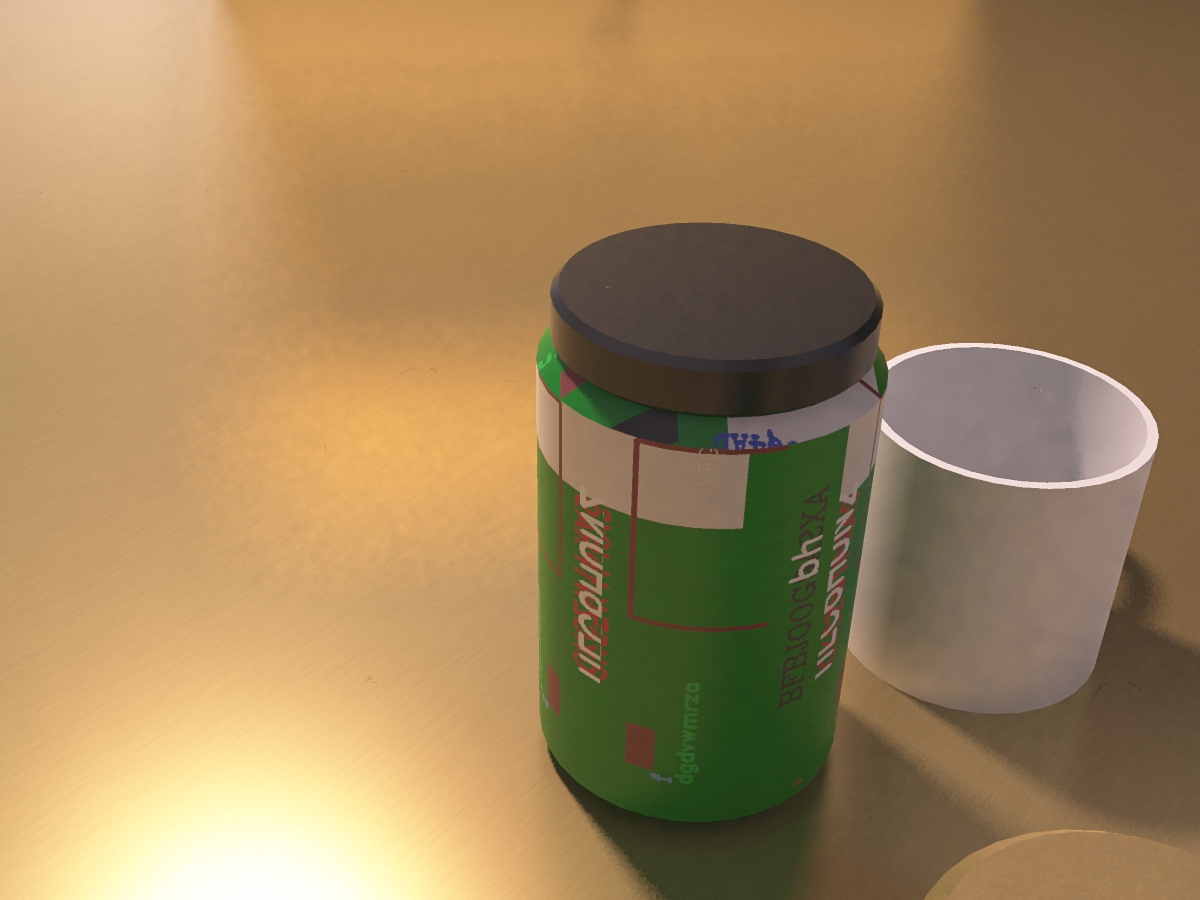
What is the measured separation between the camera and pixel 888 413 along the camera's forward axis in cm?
43.9

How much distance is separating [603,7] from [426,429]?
68.2 centimetres

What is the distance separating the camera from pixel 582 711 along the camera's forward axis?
364 mm

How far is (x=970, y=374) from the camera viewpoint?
0.445 m

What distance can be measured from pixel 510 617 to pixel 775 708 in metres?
0.125

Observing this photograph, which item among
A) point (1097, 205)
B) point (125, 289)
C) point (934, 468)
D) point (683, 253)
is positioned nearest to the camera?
point (683, 253)

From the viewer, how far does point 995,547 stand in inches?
15.06

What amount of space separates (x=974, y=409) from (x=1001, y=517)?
0.083m

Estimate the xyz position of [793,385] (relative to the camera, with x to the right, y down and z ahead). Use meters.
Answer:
(0.044, -0.015, 0.302)

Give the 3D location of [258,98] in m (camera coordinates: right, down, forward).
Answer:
(-0.231, -0.238, 0.907)

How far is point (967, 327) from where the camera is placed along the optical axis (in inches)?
25.08

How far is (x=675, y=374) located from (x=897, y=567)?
0.138 metres

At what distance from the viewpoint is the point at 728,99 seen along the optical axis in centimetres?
92.2

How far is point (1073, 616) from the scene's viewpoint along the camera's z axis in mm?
400

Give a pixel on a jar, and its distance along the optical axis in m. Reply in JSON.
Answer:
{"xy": [702, 511], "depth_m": 0.313}

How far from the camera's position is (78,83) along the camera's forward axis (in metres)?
0.928

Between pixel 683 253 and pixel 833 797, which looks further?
pixel 833 797

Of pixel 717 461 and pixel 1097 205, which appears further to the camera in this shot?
pixel 1097 205
